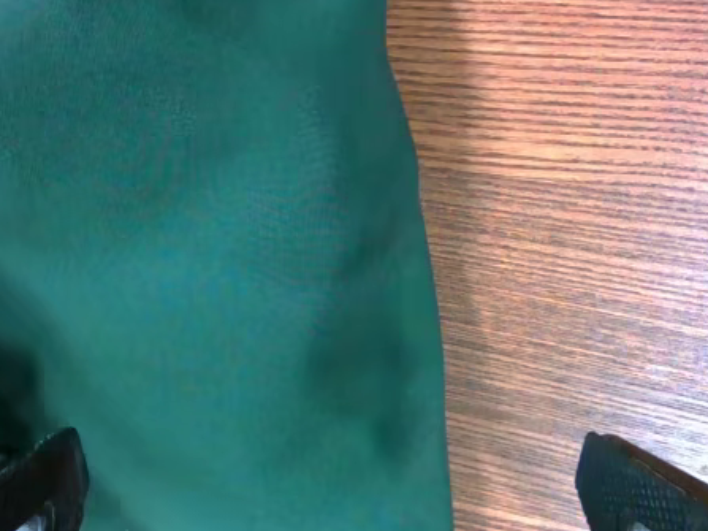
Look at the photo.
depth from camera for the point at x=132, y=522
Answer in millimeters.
218
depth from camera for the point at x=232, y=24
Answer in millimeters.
169
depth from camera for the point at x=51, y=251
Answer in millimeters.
194
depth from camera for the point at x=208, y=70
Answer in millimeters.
173
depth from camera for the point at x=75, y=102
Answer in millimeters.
182
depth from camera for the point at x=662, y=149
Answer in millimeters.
153
